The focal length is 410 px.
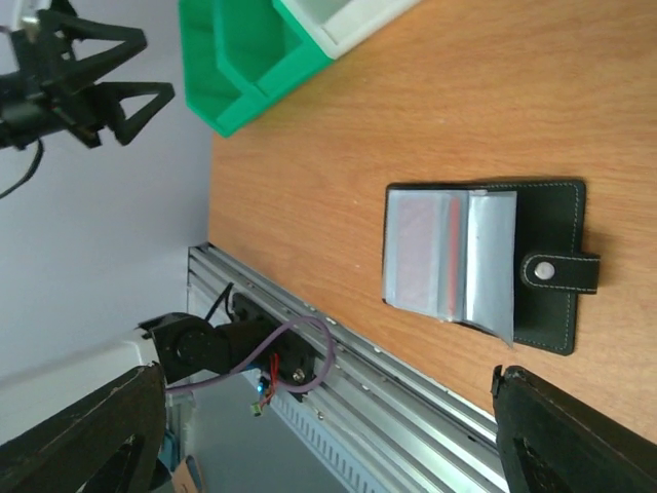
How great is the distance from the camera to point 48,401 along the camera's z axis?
1.203 feet

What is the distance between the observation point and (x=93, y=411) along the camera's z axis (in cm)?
6.8

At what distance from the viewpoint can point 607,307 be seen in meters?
0.223

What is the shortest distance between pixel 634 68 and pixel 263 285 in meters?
0.449

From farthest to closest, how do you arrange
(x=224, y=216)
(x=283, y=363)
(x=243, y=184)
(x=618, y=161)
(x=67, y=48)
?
(x=224, y=216)
(x=243, y=184)
(x=283, y=363)
(x=67, y=48)
(x=618, y=161)

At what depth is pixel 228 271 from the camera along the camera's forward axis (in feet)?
2.098

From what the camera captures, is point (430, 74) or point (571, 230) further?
point (430, 74)

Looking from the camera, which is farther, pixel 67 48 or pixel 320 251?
pixel 320 251

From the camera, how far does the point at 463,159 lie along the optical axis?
11.41 inches

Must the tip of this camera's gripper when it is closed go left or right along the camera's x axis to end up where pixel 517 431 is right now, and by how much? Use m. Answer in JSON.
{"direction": "right", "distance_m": 0.038}

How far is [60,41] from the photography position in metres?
0.321

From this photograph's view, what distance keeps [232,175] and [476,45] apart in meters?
0.404

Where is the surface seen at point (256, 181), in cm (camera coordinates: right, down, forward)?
(-9.3, -8.4, 54.3)

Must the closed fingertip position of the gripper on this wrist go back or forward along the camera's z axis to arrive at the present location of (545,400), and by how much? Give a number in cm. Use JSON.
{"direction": "back", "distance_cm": 2.4}

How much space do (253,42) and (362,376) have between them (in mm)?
367

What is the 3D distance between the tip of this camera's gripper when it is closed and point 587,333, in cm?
20.4

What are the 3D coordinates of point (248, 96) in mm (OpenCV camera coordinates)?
(-85, -163, 446)

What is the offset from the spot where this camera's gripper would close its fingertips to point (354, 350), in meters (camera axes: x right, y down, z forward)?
(0.029, 0.076, 0.319)

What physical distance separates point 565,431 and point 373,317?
31.4 cm

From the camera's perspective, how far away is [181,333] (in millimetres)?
433

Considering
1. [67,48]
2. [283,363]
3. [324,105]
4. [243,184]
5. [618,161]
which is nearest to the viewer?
[618,161]

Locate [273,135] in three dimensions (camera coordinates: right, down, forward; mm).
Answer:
(-64, -134, 499)

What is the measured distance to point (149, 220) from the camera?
70.4 centimetres

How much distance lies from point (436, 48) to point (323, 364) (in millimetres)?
322

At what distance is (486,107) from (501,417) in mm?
238

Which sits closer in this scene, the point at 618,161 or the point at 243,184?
the point at 618,161

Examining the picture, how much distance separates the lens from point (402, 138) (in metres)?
0.334
